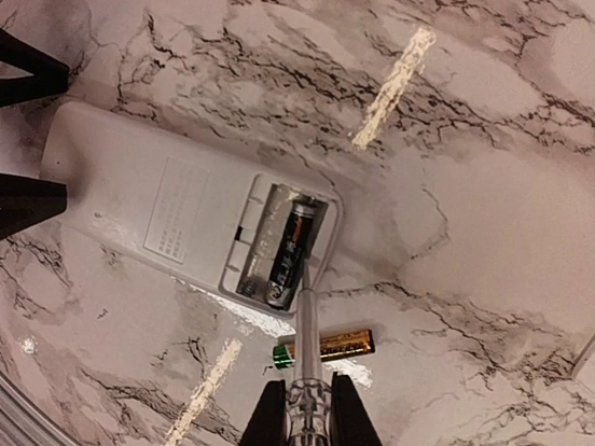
the surface at (x=318, y=240) distance from lens: 0.14 m
depth gap the surface at (x=60, y=289) vs the surface at (x=66, y=123): 0.03 m
camera range to the surface at (x=209, y=356): 0.16 m
the surface at (x=187, y=268) distance to camera: 0.14 m
range the surface at (x=490, y=117) to the surface at (x=318, y=240): 0.09 m
